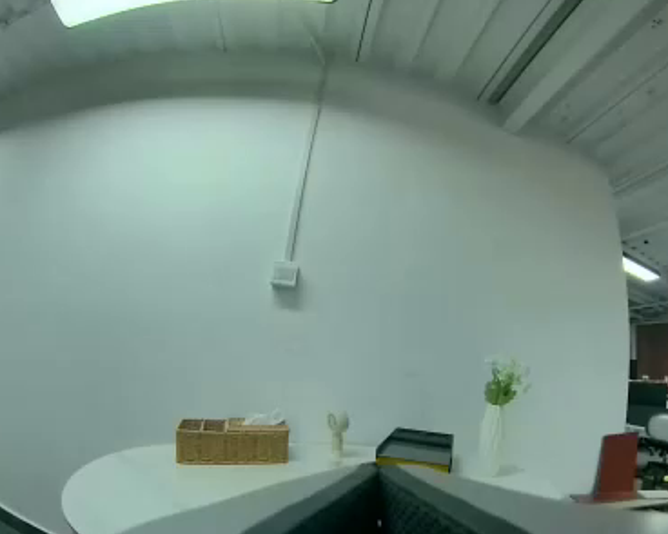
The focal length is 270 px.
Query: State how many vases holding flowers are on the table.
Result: One.
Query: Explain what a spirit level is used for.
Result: A spirit level is used to check whether a surface is perfectly horizontal or vertical.
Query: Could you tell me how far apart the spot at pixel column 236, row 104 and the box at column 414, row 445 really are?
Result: ~65.5 inches
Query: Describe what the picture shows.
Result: A white table against a plain pale wall holds a woven basket with tissues, a small pale fan-like object, a dark and yellow box, and a white vase of flowers, with part of an office visible at the right.
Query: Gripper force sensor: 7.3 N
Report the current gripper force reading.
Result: 7.3 N
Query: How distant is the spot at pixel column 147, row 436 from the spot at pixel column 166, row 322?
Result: ~17.2 inches
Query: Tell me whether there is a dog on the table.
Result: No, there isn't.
